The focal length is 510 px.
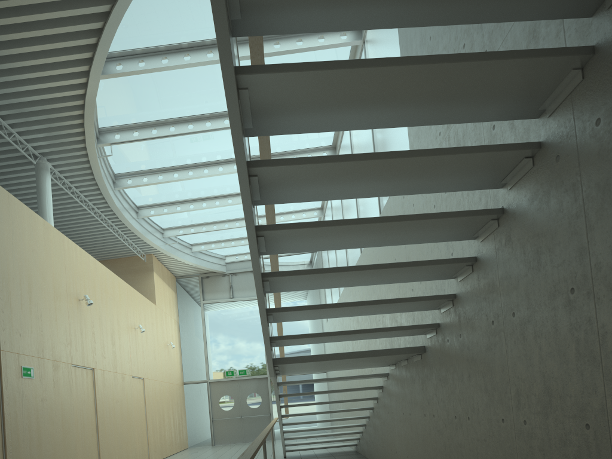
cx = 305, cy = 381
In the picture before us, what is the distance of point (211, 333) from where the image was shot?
1677 cm

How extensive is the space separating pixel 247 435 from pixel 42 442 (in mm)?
10092

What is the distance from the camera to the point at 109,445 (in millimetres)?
9292

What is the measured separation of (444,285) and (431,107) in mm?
2021

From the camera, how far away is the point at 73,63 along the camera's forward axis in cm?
601

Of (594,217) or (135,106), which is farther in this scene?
(135,106)

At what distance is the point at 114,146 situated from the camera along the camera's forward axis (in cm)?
888

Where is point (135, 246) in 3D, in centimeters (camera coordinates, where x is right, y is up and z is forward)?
(-433, 344, 1294)

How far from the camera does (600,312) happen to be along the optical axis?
2244 millimetres

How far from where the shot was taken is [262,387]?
55.1ft

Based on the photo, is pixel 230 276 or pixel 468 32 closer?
pixel 468 32

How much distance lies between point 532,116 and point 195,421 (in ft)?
49.3

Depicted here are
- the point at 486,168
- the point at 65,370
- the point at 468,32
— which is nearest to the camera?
the point at 486,168

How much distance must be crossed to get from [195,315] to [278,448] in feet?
19.6

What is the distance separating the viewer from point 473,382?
3.82m

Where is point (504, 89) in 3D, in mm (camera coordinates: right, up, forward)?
(913, 1343, 2339)

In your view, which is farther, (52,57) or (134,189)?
(134,189)

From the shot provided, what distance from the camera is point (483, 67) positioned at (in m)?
2.17

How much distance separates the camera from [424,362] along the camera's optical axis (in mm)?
5093

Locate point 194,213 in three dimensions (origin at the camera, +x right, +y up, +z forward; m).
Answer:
(-2.77, 4.18, 12.64)

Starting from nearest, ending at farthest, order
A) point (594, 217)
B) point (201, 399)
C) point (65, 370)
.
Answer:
point (594, 217) → point (65, 370) → point (201, 399)

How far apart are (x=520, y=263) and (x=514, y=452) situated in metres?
1.17

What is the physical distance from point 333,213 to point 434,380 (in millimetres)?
7931
